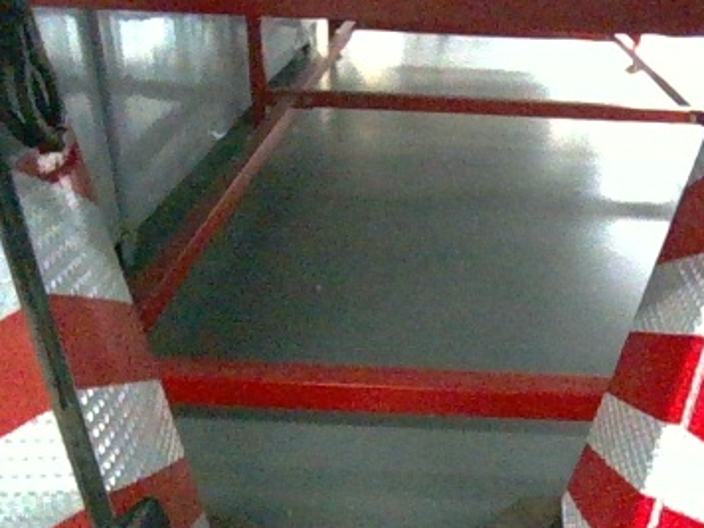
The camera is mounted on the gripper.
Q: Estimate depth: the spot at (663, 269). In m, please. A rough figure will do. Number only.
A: 0.59
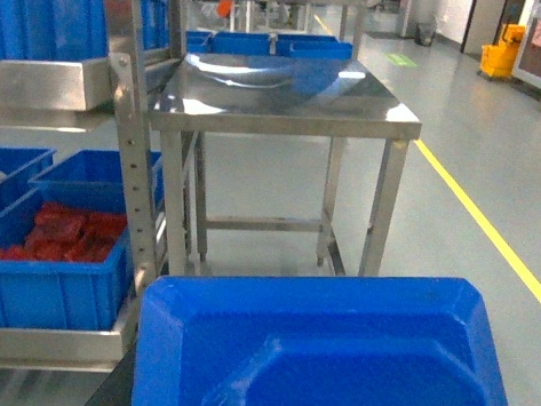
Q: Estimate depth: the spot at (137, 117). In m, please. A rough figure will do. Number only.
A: 0.85
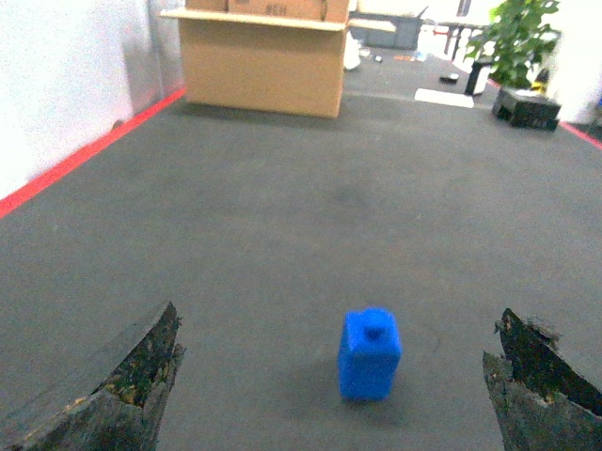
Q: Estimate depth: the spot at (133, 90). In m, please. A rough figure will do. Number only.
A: 1.01
